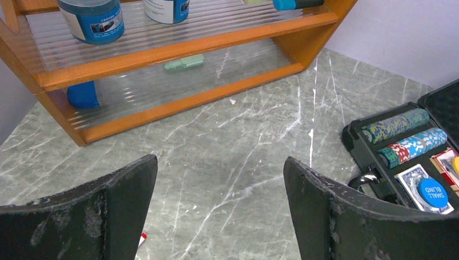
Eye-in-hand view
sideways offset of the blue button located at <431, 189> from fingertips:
Right: 13.9 in.
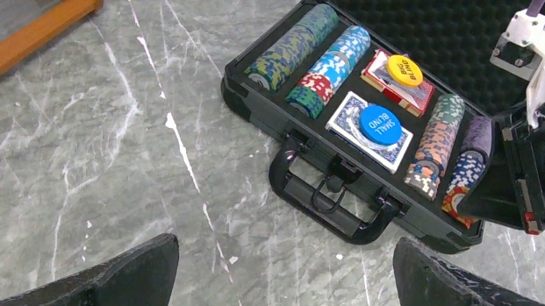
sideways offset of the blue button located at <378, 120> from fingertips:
Right: 3.5 in.
